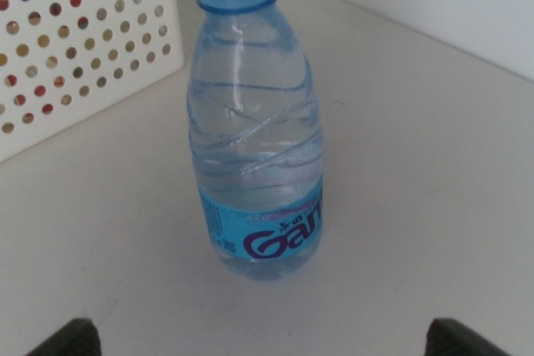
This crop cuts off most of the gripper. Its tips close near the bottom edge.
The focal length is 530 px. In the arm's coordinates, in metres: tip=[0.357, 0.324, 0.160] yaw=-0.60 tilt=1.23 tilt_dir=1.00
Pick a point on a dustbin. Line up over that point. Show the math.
Dustbin: at (13, 81)
Spot straight below the gripper: below the image
Offset right in the image: about -0.166 m
Offset up in the image: about 0.267 m
Image right, in the arm's axes = (cos(yaw), sin(yaw)) = (cos(-0.60), sin(-0.60)) = (0.825, -0.565)
Image up, in the arm's axes = (-sin(yaw), cos(yaw)) = (0.565, 0.825)
Move = offset right * image right + offset up * image up = -0.166 * (0.825, -0.565) + 0.267 * (0.565, 0.825) = (0.014, 0.314) m
Target = tip + move = (0.357, 0.324) + (0.014, 0.314) = (0.371, 0.638) m
Length of the move = sqrt(0.014^2 + 0.314^2) = 0.314 m
Lined up to begin with (within 0.02 m)? 0.314 >= 0.02, so no
